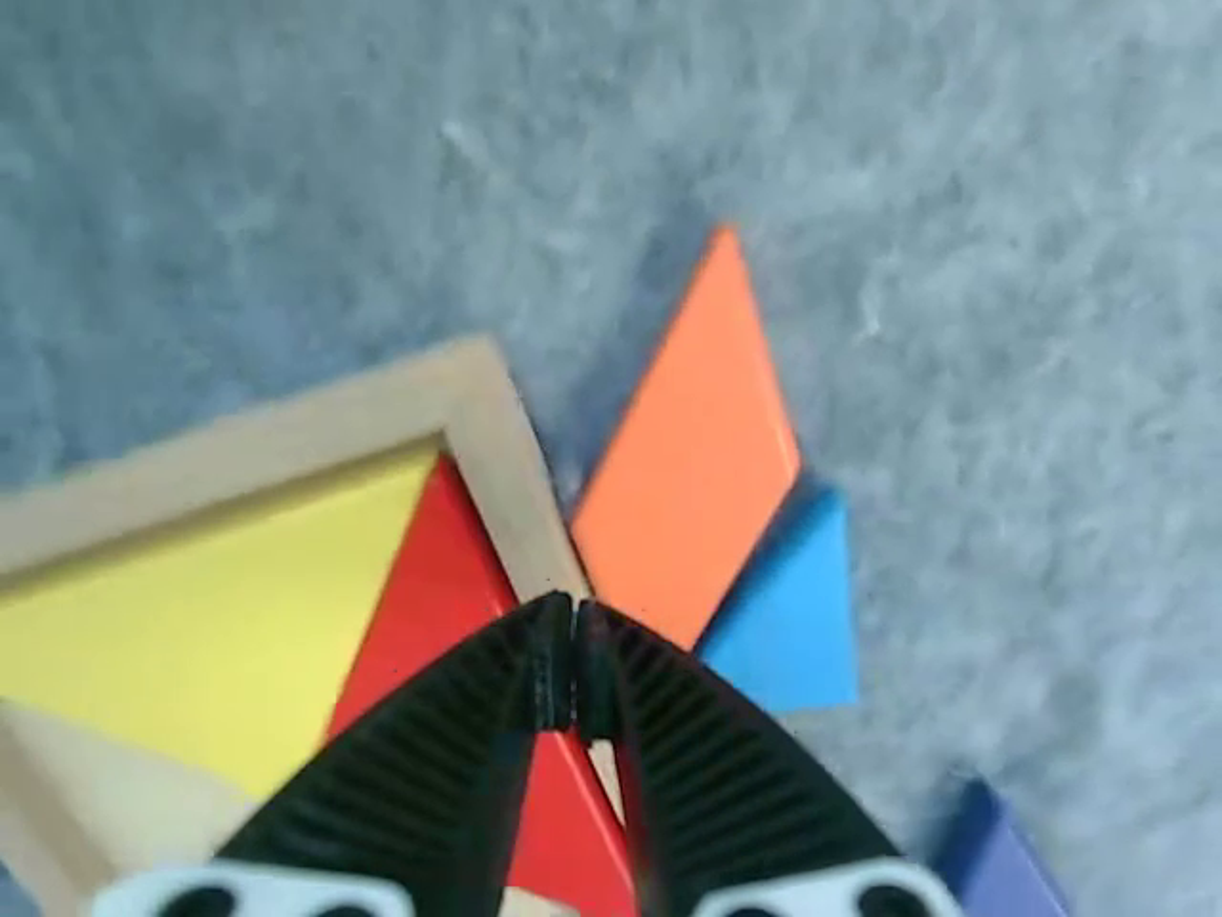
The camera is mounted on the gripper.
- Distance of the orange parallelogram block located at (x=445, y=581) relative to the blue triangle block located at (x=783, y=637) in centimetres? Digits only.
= 5.2
